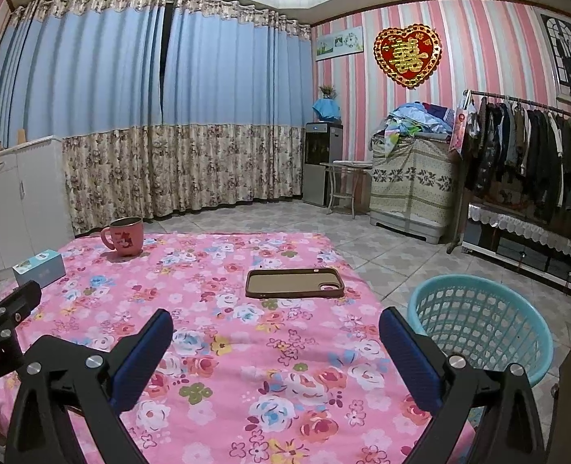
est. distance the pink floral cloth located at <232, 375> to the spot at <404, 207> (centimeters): 213.2
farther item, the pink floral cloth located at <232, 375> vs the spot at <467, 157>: spot at <467, 157>
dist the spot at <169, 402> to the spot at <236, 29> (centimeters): 323.0
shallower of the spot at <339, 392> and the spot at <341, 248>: spot at <339, 392>
